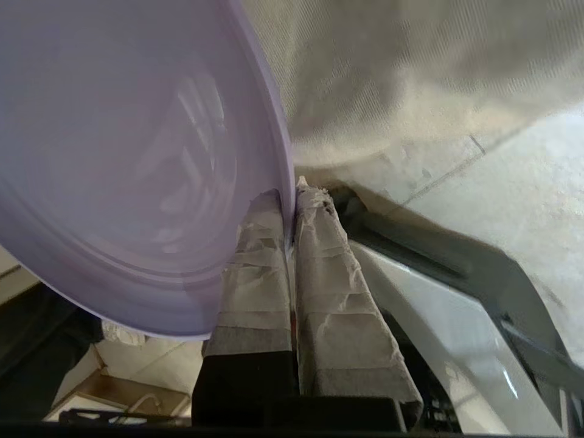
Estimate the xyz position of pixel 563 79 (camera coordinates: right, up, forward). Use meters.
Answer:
(0.084, 0.043, 0.129)

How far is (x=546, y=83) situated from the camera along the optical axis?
12.9 centimetres

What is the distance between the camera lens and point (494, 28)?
125 mm

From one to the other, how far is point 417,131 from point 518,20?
5.5cm

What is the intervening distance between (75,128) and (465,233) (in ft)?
1.98

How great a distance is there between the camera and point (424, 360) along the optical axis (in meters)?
0.47

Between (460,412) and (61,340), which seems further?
(61,340)

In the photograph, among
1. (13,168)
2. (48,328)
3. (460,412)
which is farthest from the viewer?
(48,328)

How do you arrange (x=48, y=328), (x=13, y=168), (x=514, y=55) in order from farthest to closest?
(x=48, y=328) → (x=13, y=168) → (x=514, y=55)

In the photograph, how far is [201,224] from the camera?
18.1cm

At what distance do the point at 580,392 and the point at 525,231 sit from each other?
23.6cm

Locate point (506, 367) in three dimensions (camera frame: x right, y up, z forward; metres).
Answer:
(0.229, -0.160, 0.440)

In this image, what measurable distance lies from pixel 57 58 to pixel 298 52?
10.3cm

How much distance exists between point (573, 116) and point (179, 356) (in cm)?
114.7

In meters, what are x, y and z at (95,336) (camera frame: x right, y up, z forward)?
(-0.680, -0.407, 1.278)

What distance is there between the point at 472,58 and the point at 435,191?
1.746 ft

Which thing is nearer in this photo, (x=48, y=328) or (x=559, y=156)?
(x=559, y=156)

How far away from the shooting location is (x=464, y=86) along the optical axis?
0.14 m

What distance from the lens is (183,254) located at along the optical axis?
19.4 centimetres

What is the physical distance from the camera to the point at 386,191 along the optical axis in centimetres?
67.5

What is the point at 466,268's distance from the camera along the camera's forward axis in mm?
448

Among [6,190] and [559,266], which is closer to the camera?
[6,190]

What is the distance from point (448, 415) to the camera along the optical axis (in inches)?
18.69
